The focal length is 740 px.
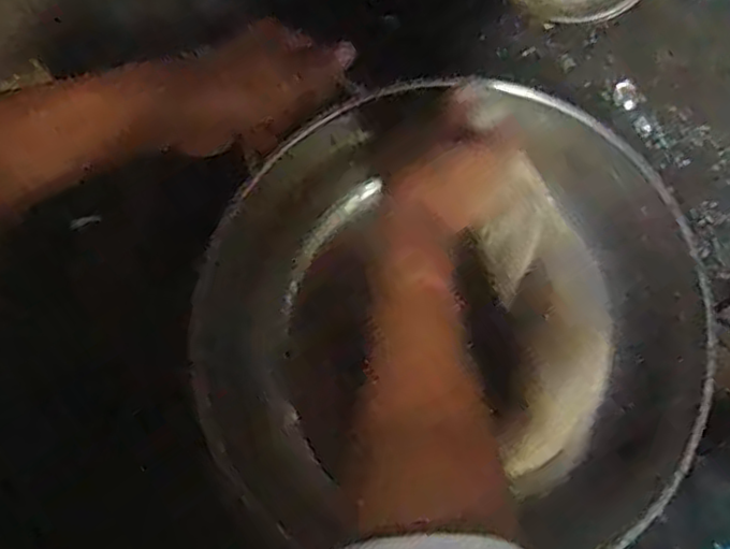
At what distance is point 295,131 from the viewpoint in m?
0.52

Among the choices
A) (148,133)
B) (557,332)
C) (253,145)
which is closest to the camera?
(148,133)

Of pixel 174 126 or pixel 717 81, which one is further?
pixel 717 81

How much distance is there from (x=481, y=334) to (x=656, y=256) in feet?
0.49

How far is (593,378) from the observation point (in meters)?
0.55

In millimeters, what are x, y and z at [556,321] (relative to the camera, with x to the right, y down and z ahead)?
(150, 37, 569)

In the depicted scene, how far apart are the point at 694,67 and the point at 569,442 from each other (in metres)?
0.30

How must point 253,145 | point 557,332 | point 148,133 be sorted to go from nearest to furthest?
point 148,133, point 253,145, point 557,332

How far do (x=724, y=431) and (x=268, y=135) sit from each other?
407 millimetres

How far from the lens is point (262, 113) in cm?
49.6

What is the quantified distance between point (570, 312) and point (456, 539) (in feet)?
1.00

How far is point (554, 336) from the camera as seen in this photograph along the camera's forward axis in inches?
22.44

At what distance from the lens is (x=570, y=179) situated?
21.84 inches

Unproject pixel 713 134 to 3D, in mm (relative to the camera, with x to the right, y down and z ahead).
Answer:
(265, -106, 531)

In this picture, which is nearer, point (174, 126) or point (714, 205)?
point (174, 126)

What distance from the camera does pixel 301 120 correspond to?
51.4 cm

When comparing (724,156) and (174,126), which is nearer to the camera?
(174,126)

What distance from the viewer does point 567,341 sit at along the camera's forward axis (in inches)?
22.27

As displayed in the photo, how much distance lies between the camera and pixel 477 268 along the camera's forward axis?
58.7cm

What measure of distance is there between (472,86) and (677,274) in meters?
0.21

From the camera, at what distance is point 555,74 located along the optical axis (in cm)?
56.7

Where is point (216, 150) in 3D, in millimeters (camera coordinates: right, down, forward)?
(-98, -82, 498)

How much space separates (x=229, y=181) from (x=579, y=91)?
0.28m
